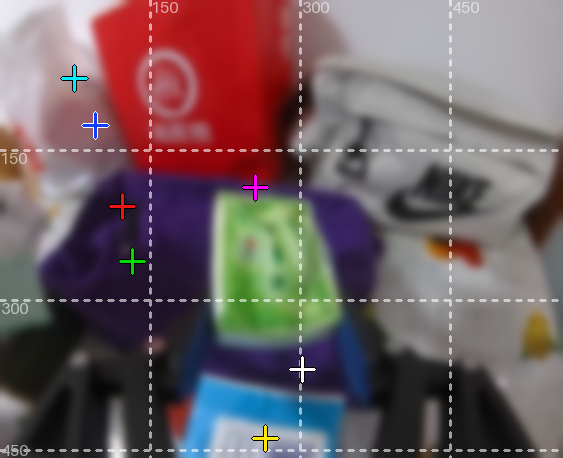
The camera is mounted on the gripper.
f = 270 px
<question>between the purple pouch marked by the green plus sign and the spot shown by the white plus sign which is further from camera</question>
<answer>purple pouch marked by the green plus sign</answer>
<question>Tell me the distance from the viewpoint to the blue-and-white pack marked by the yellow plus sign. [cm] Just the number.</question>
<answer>11.3</answer>
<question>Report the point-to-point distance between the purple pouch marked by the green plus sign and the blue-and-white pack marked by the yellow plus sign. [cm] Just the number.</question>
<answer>23.7</answer>
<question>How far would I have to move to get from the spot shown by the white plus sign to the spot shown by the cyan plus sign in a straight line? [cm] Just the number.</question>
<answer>46.1</answer>
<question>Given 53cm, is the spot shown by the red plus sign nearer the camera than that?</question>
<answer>Yes</answer>
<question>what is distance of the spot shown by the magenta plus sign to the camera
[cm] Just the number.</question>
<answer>29.1</answer>
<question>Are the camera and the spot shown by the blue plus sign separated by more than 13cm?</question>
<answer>Yes</answer>
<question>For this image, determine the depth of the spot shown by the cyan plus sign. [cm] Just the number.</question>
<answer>25.6</answer>
